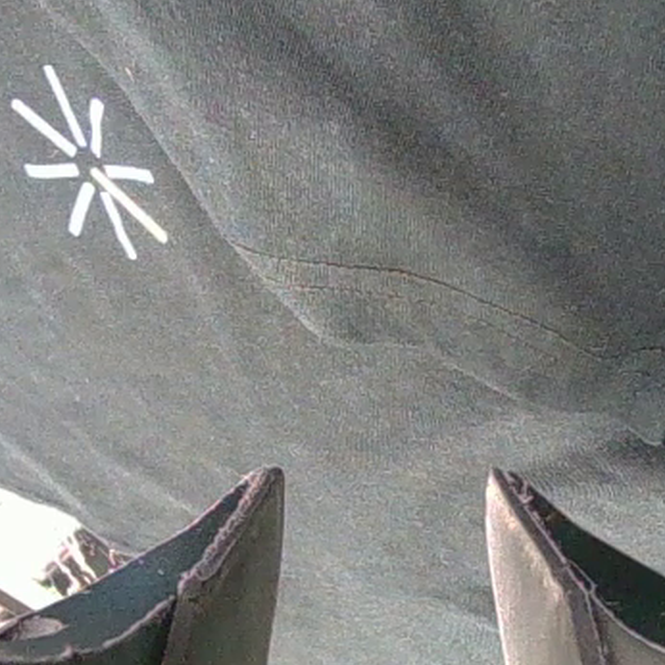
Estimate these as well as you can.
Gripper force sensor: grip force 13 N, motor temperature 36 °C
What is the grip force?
The grip force is 13 N.
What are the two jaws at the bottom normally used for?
They are used for gripping and picking up objects.
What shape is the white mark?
Starburst
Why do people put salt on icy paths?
To melt the ice
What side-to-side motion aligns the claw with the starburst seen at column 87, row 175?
Left 8.1 cm
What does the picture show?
Two gripper jaws are in front of a dark grey-green cloth with white lines radiating from a point at the upper left.
